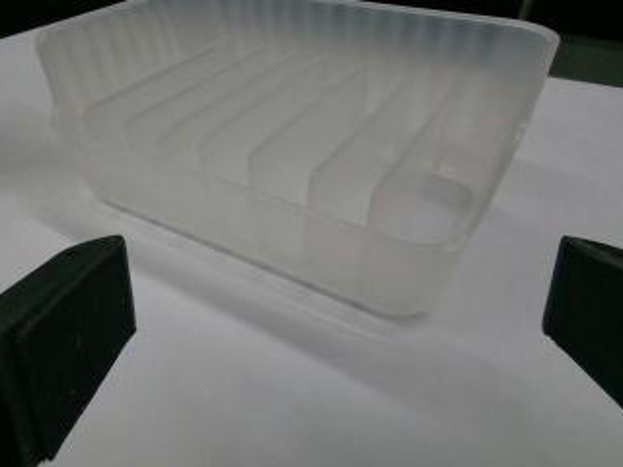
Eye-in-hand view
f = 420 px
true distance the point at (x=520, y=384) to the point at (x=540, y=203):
12.8 cm
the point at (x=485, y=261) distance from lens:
21.8 cm
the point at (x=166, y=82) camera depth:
24.4 cm
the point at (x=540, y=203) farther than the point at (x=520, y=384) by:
8.7 cm
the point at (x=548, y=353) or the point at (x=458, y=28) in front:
the point at (x=548, y=353)
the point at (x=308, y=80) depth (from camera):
25.0 cm
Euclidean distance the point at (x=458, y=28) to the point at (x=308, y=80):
8.6 cm
